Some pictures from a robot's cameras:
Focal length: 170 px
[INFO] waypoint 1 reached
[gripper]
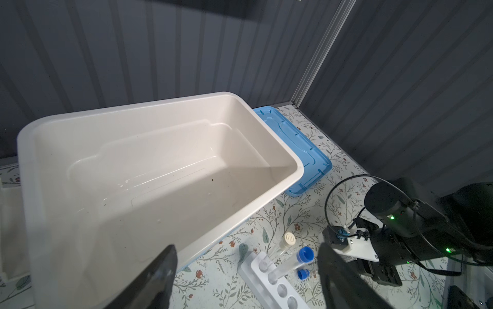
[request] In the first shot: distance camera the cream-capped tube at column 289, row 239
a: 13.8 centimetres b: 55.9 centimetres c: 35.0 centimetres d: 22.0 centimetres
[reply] d
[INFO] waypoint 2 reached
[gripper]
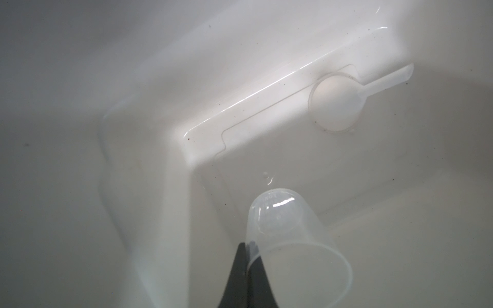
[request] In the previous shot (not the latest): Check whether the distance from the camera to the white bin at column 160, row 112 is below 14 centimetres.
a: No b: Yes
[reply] a
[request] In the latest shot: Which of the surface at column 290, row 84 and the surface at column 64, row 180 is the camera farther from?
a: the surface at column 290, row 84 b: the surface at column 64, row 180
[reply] a
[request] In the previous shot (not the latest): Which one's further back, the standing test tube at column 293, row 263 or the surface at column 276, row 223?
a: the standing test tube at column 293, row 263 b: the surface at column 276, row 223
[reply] b
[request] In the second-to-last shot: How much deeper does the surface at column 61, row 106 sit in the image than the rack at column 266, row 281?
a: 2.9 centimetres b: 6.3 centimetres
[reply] b
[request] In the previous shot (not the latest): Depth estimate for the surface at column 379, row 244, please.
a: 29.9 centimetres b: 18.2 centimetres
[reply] a
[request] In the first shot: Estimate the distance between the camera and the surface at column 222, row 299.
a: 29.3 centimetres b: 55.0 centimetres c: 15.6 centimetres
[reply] a
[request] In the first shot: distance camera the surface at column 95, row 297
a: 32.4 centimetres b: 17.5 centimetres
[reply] b
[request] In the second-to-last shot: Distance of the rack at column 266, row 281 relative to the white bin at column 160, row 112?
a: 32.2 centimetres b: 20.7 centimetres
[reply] a
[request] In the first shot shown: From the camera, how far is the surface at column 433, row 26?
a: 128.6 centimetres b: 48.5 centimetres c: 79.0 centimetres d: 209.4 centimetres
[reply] b
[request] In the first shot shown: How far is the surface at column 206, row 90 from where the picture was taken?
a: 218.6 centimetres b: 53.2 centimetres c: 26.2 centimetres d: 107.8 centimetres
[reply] b
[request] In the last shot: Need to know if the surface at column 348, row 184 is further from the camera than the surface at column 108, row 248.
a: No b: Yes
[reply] b
